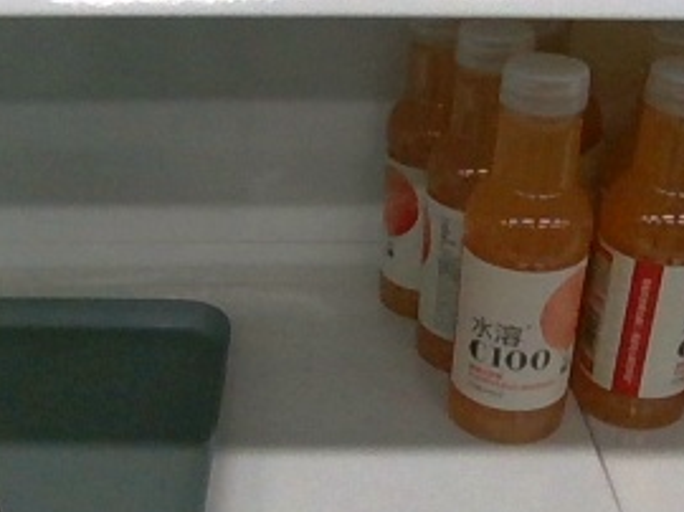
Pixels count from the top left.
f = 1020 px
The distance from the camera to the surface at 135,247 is 0.675 meters.
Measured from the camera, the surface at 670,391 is 0.537 meters away.
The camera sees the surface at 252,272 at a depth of 0.674 meters.
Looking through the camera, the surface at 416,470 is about 0.510 meters away.
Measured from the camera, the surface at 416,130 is 0.596 meters away.
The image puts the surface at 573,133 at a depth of 0.486 meters.
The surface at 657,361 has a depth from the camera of 0.527 meters.
